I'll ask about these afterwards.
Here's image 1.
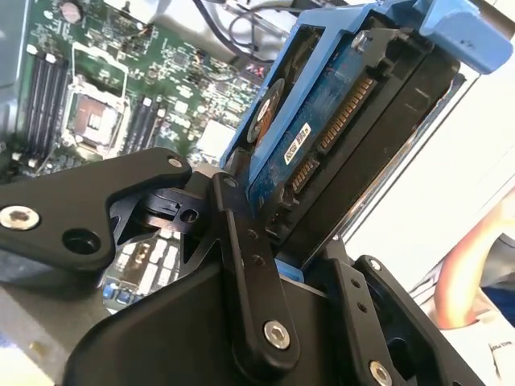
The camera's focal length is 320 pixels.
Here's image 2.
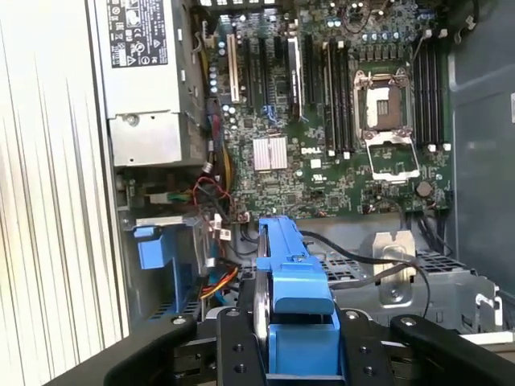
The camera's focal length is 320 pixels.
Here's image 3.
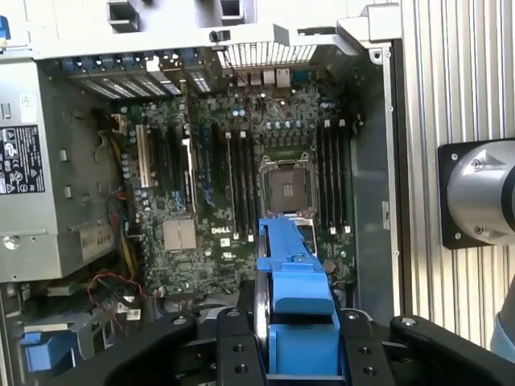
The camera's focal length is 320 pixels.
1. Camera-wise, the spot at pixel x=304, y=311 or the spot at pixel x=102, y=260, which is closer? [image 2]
spot at pixel x=304, y=311
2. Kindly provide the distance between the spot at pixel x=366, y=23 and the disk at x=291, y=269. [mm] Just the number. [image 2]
425
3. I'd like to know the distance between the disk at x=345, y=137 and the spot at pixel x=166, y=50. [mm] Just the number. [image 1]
349
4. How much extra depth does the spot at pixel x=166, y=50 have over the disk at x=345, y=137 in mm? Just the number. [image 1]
285
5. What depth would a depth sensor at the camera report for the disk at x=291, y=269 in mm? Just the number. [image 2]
109
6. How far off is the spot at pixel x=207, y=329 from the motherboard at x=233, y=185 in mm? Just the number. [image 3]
345
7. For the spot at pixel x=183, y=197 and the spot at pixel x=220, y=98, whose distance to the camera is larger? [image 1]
spot at pixel x=220, y=98
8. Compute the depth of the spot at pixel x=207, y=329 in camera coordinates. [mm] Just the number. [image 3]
111
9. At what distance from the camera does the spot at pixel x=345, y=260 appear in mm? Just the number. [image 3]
468
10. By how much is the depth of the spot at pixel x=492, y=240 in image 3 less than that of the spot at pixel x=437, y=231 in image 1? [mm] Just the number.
119
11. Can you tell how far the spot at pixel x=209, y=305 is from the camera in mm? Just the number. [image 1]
73
